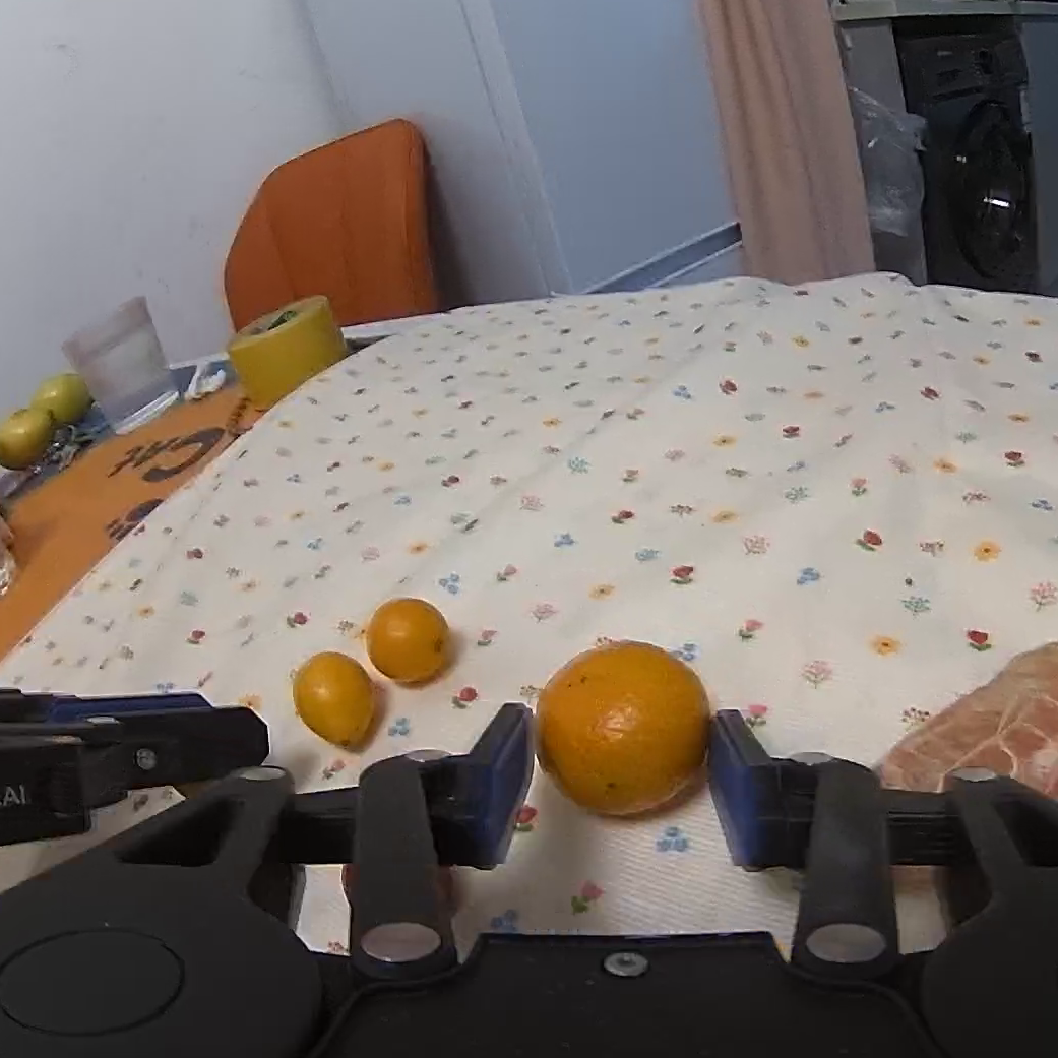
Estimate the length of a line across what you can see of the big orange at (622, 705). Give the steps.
True size ≈ 3.4 cm
Edge pixels: (622, 642), (622, 814)
Size in the image = 814 − 642 = 172 px
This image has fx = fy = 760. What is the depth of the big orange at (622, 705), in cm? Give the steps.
Distance = focal length × true size ÷ size in the image = 760 × 3.4 ÷ 172 = 15.0 cm
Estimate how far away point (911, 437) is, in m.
0.25
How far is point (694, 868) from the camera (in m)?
0.15
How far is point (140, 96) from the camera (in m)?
0.90
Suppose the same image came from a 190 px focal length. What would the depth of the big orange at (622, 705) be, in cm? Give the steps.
Distance = focal length × true size ÷ size in the image = 190 × 3.4 ÷ 172 = 3.8 cm
